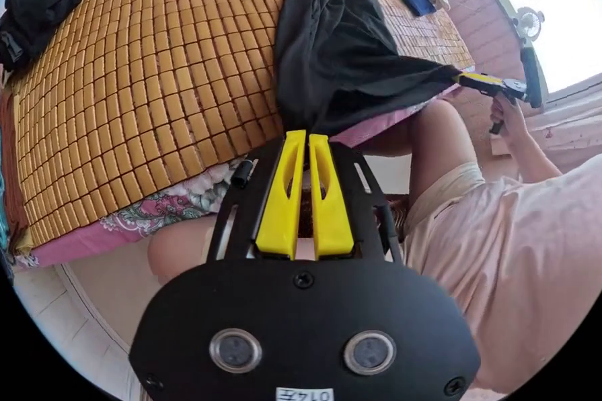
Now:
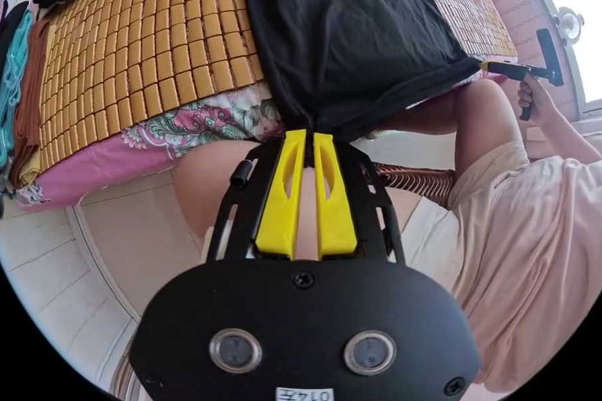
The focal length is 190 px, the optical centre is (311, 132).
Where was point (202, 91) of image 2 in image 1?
[163, 182]
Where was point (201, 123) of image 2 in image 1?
[164, 209]
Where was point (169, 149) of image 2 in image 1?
[141, 231]
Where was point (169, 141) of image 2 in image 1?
[140, 225]
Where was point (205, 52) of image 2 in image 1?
[155, 142]
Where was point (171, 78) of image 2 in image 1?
[130, 171]
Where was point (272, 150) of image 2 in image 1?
on the gripper
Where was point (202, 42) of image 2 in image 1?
[151, 132]
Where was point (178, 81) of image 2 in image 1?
[137, 174]
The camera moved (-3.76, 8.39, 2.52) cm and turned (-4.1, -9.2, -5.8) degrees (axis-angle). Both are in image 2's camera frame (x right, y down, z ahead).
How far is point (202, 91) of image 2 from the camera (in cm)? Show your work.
Same point in image 1: (163, 182)
Lens distortion: too large to triangulate
Estimated depth ≈ 20.9 cm
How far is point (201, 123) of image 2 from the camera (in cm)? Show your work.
Same point in image 1: (164, 209)
Lens distortion: too large to triangulate
Estimated depth ≈ 21.7 cm
